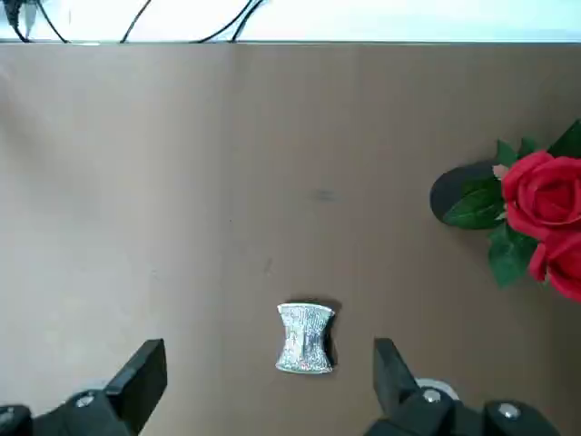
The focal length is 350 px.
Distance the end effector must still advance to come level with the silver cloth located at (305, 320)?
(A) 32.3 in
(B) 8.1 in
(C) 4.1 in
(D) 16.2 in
D
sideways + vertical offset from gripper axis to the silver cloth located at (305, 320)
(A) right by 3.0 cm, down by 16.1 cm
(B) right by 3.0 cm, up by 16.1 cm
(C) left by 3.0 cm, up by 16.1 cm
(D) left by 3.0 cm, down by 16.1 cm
A
